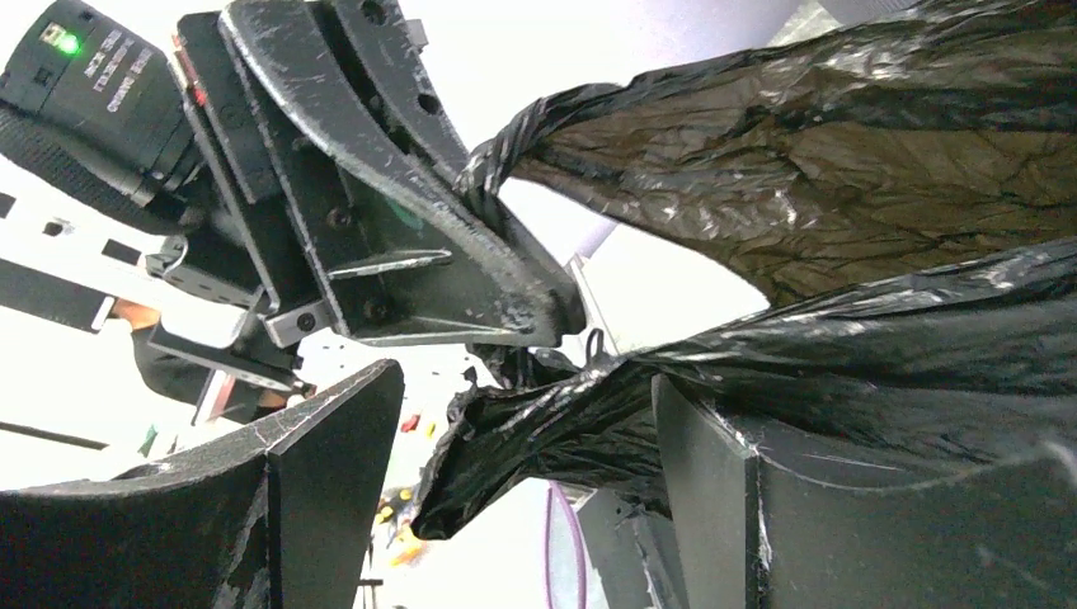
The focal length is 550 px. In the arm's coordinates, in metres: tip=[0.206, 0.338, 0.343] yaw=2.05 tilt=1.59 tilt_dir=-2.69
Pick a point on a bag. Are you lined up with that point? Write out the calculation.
Bag: at (913, 367)
Going straight down, the gripper lands at: (527, 371)
Error right in the image ≈ 0.076 m
Error up in the image ≈ -0.024 m
Image right, in the arm's axes = (cos(yaw), sin(yaw)) = (cos(2.05), sin(2.05)) = (-0.461, 0.887)
Image up, in the arm's axes = (-sin(yaw), cos(yaw)) = (-0.887, -0.461)
Move = error right * image right + error up * image up = 0.076 * (-0.461, 0.887) + (-0.024) * (-0.887, -0.461) = (-0.014, 0.078) m
New position = tip + move = (0.206, 0.338) + (-0.014, 0.078) = (0.192, 0.416) m
Length of the move = sqrt((-0.014)^2 + 0.078^2) = 0.079 m
Lined up (within 0.02 m)? 0.079 >= 0.02, so no
